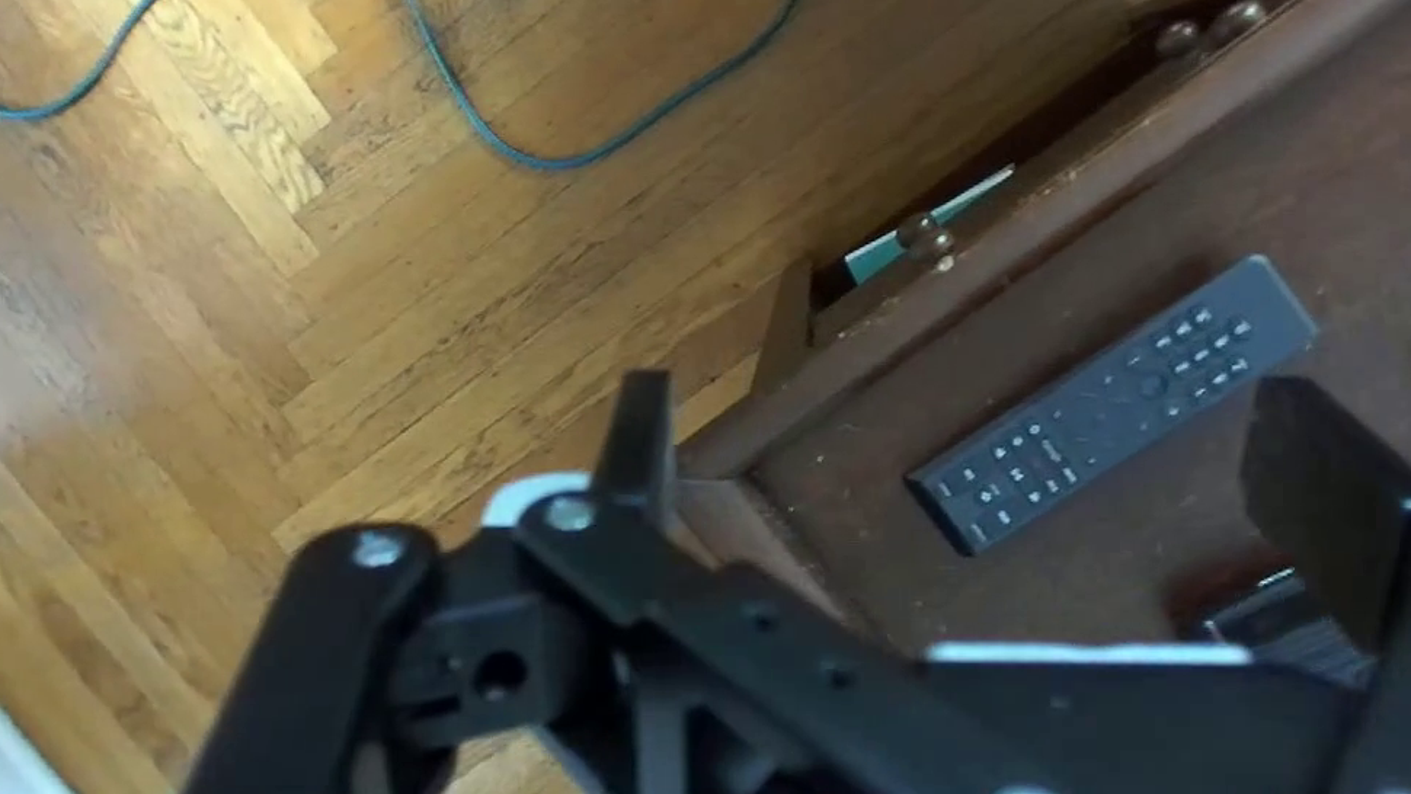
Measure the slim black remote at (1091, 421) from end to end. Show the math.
Real span ≈ 17.6 cm
Edge pixels: (937, 521), (1291, 293)
Span in pixels = √((1291 − 937)² + (521 − 293)²) = 421 px
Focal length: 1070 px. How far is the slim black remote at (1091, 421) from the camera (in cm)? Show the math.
Distance = focal length × real span / span in pixels = 1070 × 17.6 / 421 = 44.7 cm
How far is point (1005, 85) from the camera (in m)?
1.099
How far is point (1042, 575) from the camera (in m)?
0.491
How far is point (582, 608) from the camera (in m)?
0.104
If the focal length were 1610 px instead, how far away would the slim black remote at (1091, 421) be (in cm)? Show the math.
Distance = focal length × real span / span in pixels = 1610 × 17.6 / 421 = 67.3 cm
